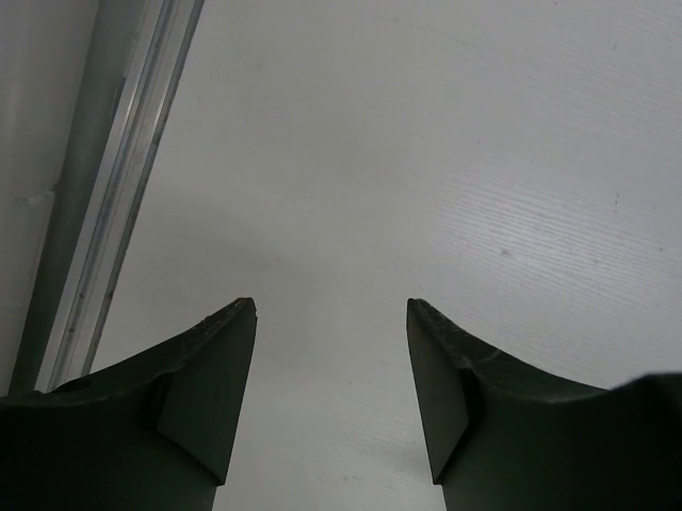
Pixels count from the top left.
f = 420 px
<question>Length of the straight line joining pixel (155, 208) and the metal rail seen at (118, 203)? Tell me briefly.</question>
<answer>I get 3.4 centimetres.</answer>
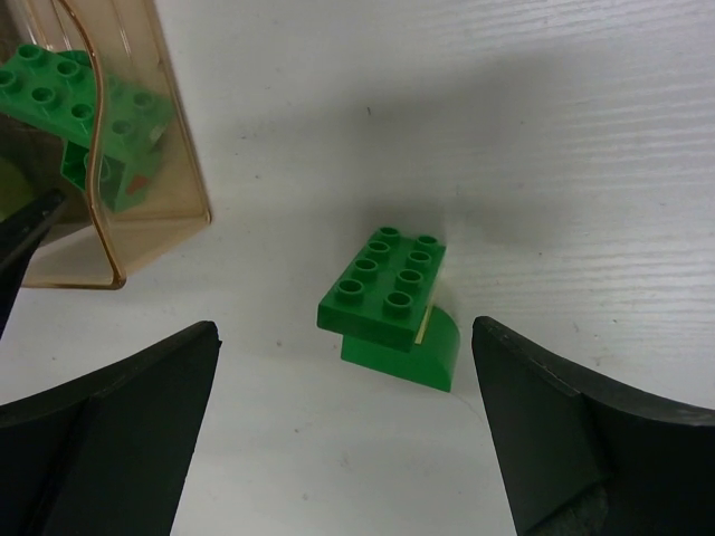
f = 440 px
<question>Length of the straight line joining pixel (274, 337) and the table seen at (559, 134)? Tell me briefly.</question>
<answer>I get 16.5 centimetres.</answer>
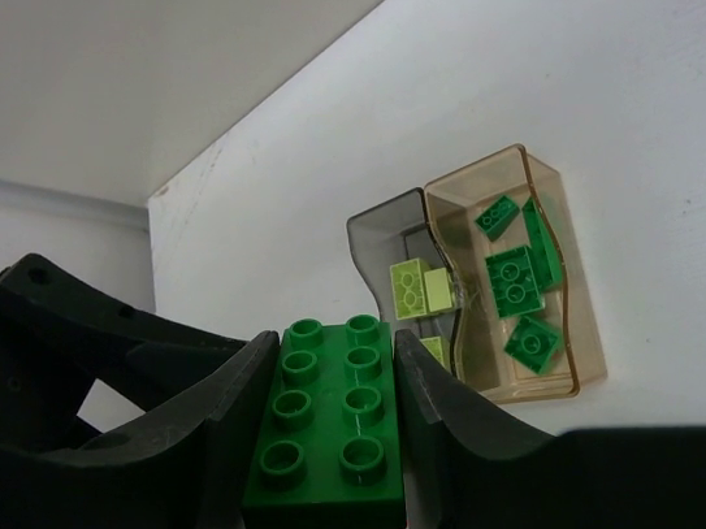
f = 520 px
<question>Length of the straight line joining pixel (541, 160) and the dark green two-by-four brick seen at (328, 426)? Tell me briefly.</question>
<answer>I get 32.9 centimetres.</answer>
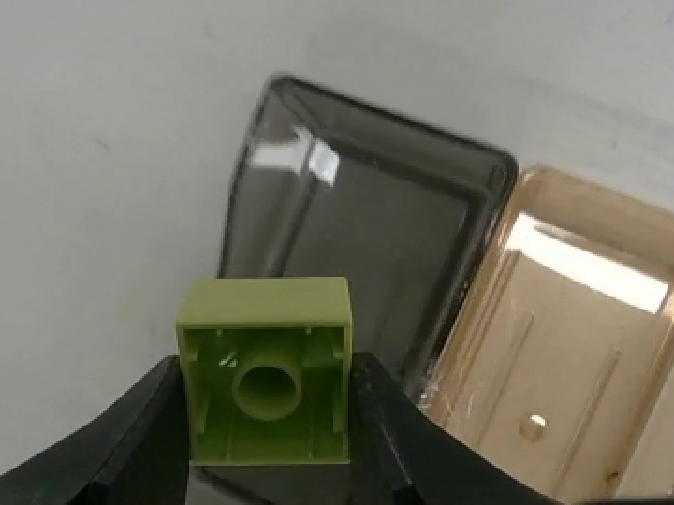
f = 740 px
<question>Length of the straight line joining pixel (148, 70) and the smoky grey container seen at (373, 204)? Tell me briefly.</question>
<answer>I get 10.9 centimetres.</answer>
